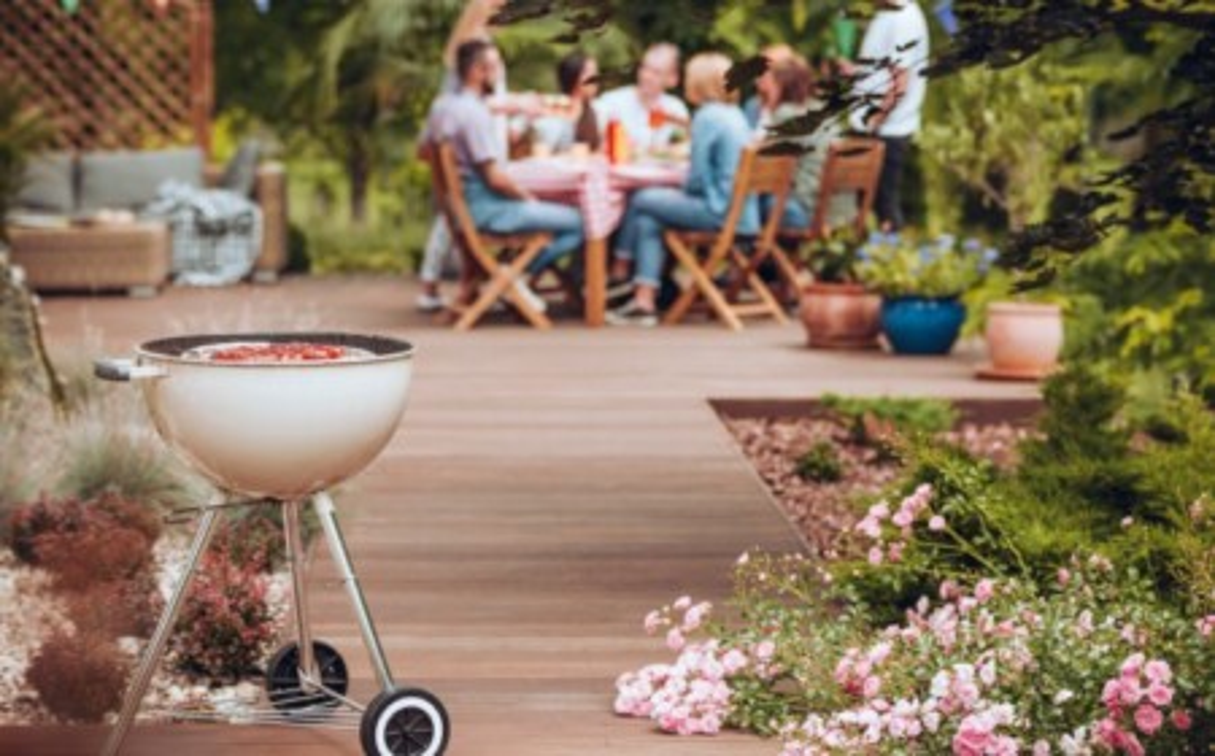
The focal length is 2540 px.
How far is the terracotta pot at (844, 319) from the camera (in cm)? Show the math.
Opposite edges: (799, 314), (880, 314)
Actual size ~ 31.8 cm
Size in the image = 880 - 799 = 81 px
Depth = focal length * actual size / size in the image = 2540 * 31.8 / 81 = 997.2 cm
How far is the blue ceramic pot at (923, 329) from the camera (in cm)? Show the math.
Opposite edges: (880, 321), (963, 321)
Actual size ~ 31.6 cm
Size in the image = 963 - 880 = 83 px
Depth = focal length * actual size / size in the image = 2540 * 31.6 / 83 = 967.0 cm
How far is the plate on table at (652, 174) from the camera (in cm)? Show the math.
Opposite edges: (608, 175), (686, 175)
Actual size ~ 33.1 cm
Size in the image = 686 - 608 = 78 px
Depth = focal length * actual size / size in the image = 2540 * 33.1 / 78 = 1077.9 cm
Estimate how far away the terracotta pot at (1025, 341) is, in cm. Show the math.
Opposite edges: (985, 340), (1063, 340)
Actual size ~ 26.8 cm
Size in the image = 1063 - 985 = 78 px
Depth = focal length * actual size / size in the image = 2540 * 26.8 / 78 = 872.7 cm
